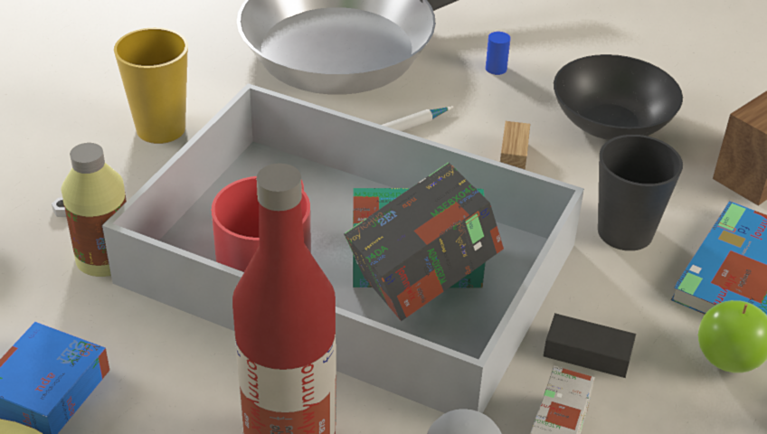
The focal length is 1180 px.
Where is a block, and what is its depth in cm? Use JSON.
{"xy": [589, 344], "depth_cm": 106.3}
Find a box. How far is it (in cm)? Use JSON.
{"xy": [425, 240], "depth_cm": 101.1}
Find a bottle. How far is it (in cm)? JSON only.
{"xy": [90, 206], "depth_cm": 108.7}
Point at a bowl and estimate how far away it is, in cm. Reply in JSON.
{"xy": [617, 95], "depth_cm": 138.5}
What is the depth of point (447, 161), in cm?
119.8
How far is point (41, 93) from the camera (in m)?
1.372
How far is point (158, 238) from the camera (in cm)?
118.1
